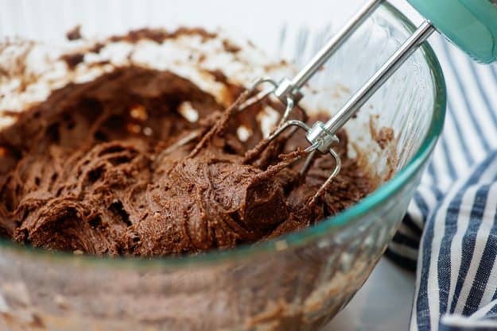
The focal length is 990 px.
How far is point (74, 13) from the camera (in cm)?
72.3
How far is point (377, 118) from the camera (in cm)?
64.9
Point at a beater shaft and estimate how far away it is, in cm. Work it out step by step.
Location: (379, 77)
Opposite edges: (328, 131), (431, 25)
Size in pixels = √((431 − 328)² + (131 − 25)²) = 148 px
Physical size ≈ 8.5 cm
Depth = focal length × physical size / size in pixels = 990 × 8.5 / 148 = 56.9 cm
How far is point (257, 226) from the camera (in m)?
0.569
